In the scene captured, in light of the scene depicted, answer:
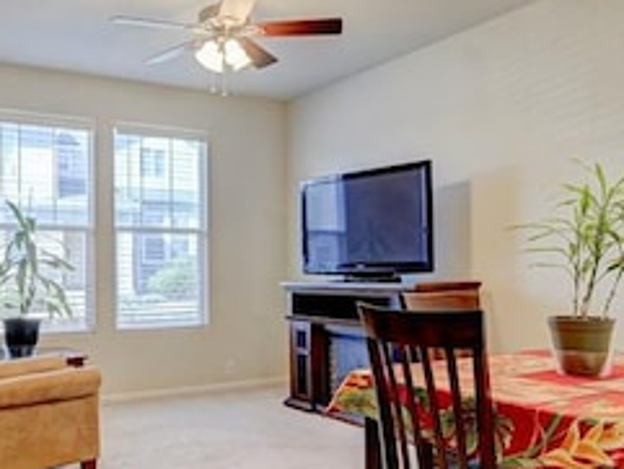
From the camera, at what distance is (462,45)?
484 centimetres

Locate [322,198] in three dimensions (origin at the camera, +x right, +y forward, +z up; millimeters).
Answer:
(37, 5489, 274)

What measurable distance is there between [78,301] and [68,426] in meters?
2.35

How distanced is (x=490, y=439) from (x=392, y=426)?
317 millimetres

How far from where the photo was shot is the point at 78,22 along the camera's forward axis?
4.22 m

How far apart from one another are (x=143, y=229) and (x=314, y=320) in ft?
5.57

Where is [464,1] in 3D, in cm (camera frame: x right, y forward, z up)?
(87, 428, 137)

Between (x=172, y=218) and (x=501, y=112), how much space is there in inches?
110

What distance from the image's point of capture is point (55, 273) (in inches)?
202

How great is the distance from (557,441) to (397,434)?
0.49 m

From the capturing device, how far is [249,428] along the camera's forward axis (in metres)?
4.45

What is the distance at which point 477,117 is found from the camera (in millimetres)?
4722

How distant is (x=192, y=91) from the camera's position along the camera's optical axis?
235 inches

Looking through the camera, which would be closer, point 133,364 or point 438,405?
point 438,405

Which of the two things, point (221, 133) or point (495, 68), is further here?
point (221, 133)

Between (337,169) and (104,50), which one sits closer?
(104,50)

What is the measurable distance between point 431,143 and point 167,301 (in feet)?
8.32

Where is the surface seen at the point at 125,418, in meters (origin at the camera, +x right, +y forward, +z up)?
(-1.37, 4.65, -1.33)

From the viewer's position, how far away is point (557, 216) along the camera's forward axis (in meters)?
4.22

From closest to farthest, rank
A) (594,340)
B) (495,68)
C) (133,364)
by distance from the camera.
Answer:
1. (594,340)
2. (495,68)
3. (133,364)

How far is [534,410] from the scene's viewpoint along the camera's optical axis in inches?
64.7

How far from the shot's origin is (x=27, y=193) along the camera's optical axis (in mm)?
5075

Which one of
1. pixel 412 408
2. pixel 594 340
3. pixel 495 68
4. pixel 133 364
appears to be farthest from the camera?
pixel 133 364
